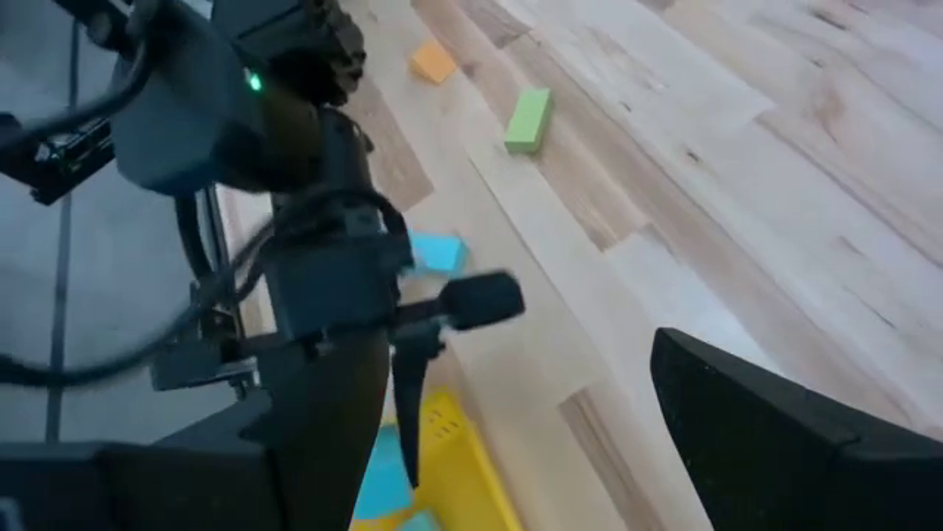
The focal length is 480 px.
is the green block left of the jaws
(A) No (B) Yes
(A)
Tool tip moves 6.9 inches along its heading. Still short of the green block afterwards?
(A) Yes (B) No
(A)
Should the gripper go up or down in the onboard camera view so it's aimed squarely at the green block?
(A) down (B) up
(B)
